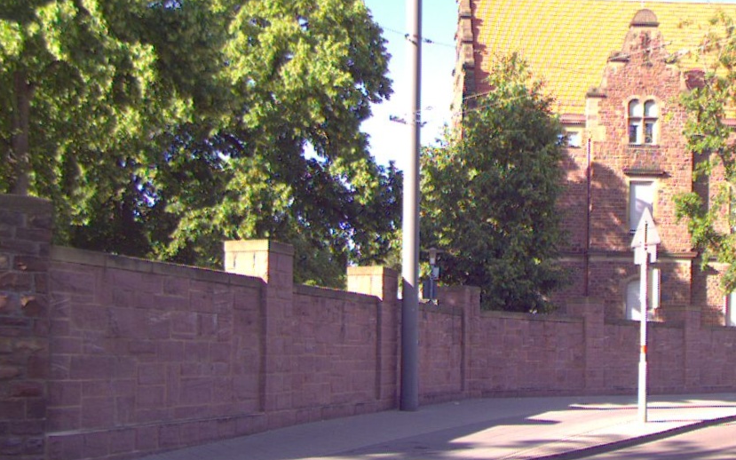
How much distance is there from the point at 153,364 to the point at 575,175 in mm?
36082

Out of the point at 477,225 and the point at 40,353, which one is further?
the point at 477,225

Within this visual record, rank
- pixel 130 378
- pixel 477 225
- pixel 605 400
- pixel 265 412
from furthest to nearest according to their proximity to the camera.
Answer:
pixel 477 225, pixel 605 400, pixel 265 412, pixel 130 378

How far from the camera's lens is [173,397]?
1112cm

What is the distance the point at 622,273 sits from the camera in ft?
141

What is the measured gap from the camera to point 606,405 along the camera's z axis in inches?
721

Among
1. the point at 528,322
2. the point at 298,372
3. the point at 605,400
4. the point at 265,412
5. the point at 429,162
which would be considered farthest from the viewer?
the point at 429,162

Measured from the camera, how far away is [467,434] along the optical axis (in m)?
12.4

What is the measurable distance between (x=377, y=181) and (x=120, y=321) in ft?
77.0

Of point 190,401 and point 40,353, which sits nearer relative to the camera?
point 40,353

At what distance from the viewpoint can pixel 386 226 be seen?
115 ft

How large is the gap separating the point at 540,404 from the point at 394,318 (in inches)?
146

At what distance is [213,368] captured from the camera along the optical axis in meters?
11.9

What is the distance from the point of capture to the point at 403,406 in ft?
53.5

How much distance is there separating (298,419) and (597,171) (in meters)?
33.2

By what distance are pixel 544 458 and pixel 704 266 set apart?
35.5m

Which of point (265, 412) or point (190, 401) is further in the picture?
point (265, 412)

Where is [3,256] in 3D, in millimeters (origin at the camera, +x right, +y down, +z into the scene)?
(-3685, 269, 9137)

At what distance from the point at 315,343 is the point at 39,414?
19.5ft

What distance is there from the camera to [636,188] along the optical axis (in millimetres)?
43627

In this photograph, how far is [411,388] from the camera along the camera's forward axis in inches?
705

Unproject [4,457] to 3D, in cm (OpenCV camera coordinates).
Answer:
(-369, 223, 891)

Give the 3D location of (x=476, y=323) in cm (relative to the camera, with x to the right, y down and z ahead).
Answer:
(271, 222, 2156)
